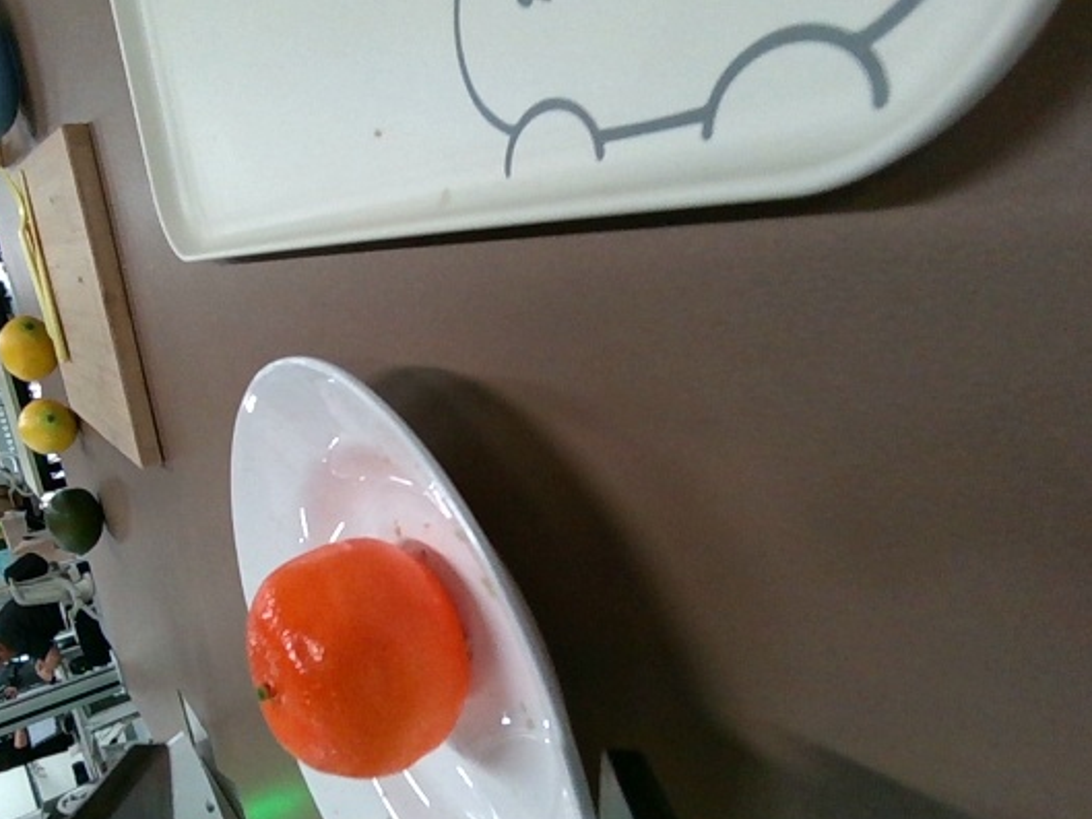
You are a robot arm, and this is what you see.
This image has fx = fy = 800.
- Checking: how far is the orange at pixel <360, 663> from my camera right now? Answer in cm. Roughly is fine. Number only.
= 22
- Does the orange at pixel <360, 663> have a width larger than 5 centimetres?
= Yep.
- How far does the orange at pixel <360, 663> sit from the cutting board at pixel <112, 374>? Answer in cm. Roughly is fine. Number only.
= 45
- What's the range from the camera to the cutting board at pixel <112, 374>? Answer in cm. Roughly is fine. Number only.
= 59
